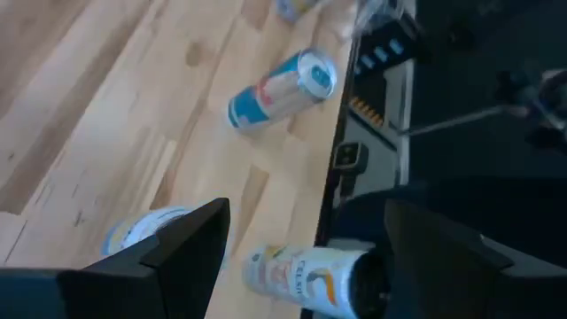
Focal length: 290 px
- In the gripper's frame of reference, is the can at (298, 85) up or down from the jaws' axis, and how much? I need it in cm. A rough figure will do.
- 3 cm up
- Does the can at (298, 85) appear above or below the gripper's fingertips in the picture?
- above
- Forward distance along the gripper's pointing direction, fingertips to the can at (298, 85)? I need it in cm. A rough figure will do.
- 18 cm
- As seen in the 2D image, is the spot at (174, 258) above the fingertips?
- no
